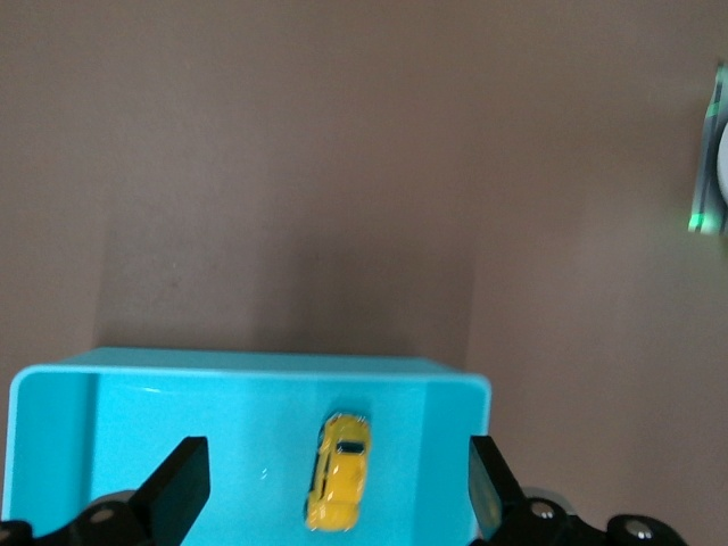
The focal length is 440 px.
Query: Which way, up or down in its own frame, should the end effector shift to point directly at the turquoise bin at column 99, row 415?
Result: down
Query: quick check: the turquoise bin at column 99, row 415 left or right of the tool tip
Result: left
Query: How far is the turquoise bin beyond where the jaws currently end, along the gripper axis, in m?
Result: 0.189 m
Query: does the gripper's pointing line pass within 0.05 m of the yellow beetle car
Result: no
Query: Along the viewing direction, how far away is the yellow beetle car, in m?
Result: 0.378 m
